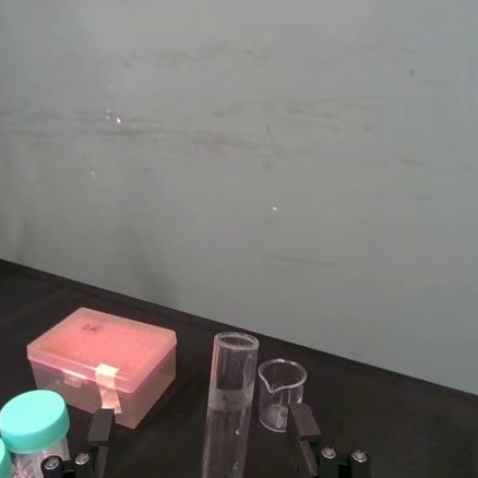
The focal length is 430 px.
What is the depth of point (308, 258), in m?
0.73
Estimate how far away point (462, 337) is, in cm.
64.7
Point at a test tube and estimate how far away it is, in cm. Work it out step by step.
Pixel: (234, 365)
Opposite edges: (206, 418), (248, 422)
Apparent size = √((248 − 206)² + (422 − 418)²) = 42 px
True size ≈ 1.7 cm
Distance = focal length × true size / apparent size = 430 × 1.7 / 42 = 17.4 cm
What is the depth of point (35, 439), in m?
0.21
